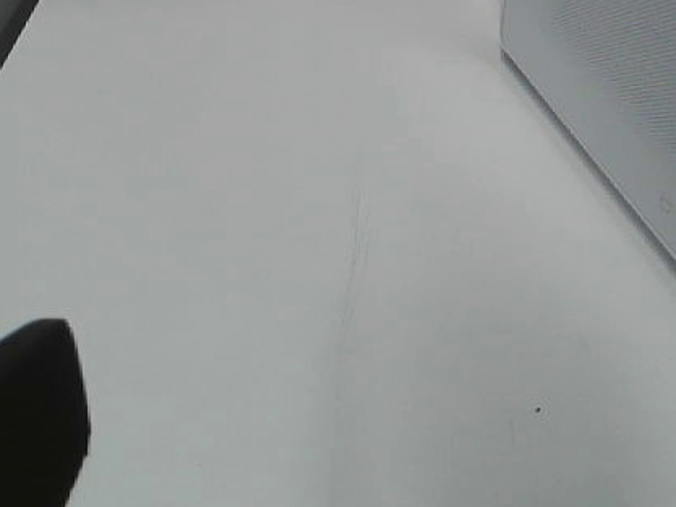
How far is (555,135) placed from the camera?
494mm

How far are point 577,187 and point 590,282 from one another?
68 mm

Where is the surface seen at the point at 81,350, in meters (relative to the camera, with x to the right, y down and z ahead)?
(-0.129, 0.048, 0.429)

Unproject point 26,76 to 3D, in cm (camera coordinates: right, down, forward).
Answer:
(-21.1, -12.1, 56.0)

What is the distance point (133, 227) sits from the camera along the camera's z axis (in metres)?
0.474

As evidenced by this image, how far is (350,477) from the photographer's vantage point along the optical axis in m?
0.378

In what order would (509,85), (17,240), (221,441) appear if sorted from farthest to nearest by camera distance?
(509,85) → (17,240) → (221,441)

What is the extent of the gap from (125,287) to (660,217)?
0.293 m

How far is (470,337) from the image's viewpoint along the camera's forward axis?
415 millimetres

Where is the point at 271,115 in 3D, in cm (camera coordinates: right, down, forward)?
(-4.4, -9.0, 52.2)

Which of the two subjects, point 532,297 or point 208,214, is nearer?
point 532,297

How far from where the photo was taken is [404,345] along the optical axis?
415mm

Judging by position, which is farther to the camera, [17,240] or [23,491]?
[17,240]

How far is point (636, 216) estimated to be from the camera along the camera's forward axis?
1.483 ft

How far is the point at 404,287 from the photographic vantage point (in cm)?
43.6

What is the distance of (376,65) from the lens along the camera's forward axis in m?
0.544

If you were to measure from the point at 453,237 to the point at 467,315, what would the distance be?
0.168 feet

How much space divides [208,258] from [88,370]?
8.3cm

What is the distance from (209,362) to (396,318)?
97 mm

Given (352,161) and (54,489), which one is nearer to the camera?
(54,489)

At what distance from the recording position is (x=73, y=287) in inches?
17.82

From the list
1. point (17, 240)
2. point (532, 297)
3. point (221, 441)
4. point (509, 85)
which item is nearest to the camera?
point (221, 441)

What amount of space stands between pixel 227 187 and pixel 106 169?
0.077m
